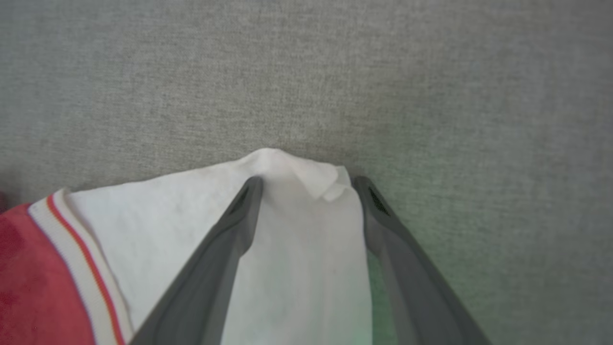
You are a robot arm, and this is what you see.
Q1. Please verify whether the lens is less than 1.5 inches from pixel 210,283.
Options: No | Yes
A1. No

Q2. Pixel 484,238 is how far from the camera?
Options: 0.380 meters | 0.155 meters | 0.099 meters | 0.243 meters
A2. 0.099 meters

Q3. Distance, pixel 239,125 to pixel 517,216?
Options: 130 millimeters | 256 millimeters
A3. 130 millimeters

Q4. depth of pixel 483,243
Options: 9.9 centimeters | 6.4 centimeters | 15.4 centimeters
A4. 9.9 centimeters

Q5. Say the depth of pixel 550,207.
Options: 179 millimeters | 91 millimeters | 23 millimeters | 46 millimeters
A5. 91 millimeters

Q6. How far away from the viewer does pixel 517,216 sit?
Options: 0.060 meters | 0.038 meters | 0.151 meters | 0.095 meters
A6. 0.095 meters

